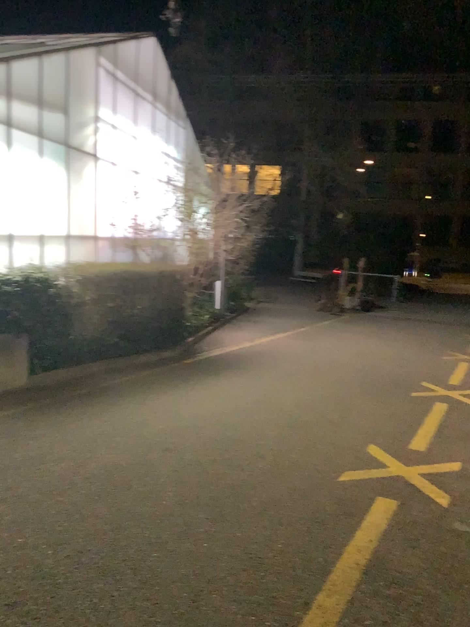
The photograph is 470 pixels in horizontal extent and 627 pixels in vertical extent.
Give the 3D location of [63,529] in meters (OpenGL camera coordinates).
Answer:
(-1.04, -1.36, -3.18)

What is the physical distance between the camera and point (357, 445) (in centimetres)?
466

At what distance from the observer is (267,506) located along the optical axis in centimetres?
357

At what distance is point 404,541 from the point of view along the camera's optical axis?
3.20 m

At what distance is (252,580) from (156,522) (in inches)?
32.1

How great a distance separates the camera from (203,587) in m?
2.69

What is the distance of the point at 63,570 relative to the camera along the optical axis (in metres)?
2.78

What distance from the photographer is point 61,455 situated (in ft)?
14.0

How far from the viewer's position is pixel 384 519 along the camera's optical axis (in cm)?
345

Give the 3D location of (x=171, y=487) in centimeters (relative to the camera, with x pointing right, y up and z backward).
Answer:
(-46, -133, -383)

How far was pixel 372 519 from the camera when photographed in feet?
11.3

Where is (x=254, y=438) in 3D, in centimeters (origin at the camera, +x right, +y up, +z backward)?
(19, -123, -484)

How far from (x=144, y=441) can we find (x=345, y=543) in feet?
7.08

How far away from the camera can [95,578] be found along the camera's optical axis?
2.73 m
